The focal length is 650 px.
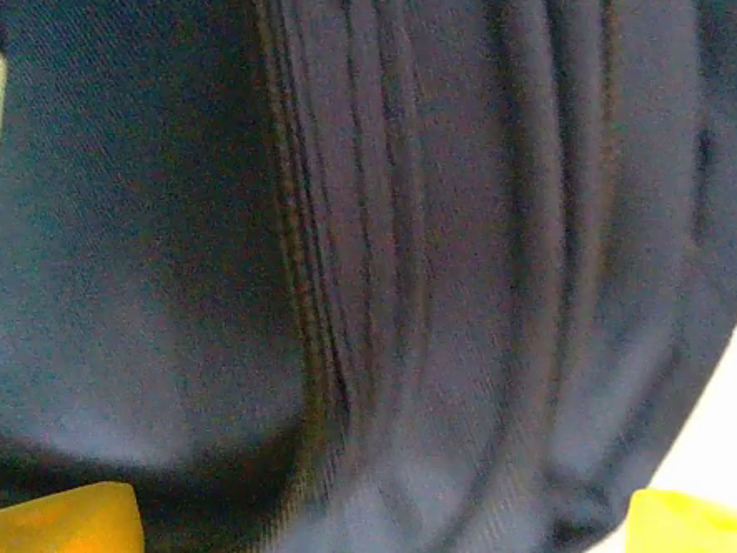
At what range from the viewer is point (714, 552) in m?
0.071

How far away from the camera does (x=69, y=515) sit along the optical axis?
0.265ft

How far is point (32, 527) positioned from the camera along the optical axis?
7.8 cm

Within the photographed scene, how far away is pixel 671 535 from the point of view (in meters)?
0.080

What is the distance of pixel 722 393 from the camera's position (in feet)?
0.635

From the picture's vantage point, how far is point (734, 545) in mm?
72
